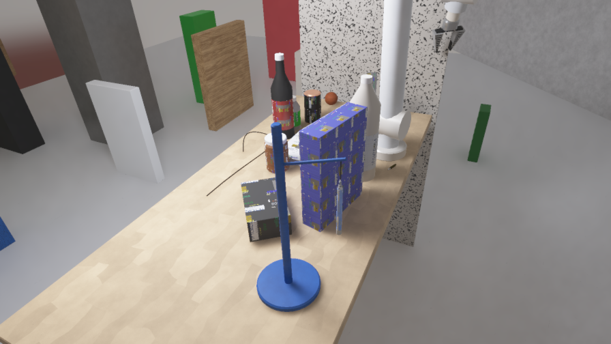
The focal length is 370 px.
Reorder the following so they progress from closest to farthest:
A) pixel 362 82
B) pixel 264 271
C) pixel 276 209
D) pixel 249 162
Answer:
pixel 264 271 < pixel 276 209 < pixel 362 82 < pixel 249 162

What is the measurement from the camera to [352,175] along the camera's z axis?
970 mm

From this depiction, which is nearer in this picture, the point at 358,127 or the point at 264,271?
the point at 264,271

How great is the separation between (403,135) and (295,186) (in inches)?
15.33

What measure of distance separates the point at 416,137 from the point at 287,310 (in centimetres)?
85.1

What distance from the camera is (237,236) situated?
3.028ft

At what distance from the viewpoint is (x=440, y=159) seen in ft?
9.005

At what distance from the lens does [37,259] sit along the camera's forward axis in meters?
1.999

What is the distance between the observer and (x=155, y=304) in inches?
29.89

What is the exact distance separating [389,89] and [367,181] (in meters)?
0.282

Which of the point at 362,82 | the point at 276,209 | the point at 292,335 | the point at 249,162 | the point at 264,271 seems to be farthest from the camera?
the point at 249,162

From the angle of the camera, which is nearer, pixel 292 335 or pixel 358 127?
pixel 292 335

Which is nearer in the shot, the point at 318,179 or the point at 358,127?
the point at 318,179

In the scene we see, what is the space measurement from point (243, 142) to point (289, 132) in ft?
0.559

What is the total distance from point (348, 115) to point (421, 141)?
1.778 feet

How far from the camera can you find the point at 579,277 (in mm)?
1788

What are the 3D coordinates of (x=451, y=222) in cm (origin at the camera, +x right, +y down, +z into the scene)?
(85.6, 29.7, 214.7)

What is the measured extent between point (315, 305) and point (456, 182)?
2021 millimetres

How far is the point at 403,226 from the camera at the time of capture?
6.399 feet

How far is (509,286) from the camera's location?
1756 millimetres

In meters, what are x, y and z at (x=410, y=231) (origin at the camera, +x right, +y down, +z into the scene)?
(0.556, 0.313, 1.947)

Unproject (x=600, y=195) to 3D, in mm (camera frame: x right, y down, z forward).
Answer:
(1867, 149, 2322)

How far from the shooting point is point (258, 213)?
2.944 feet
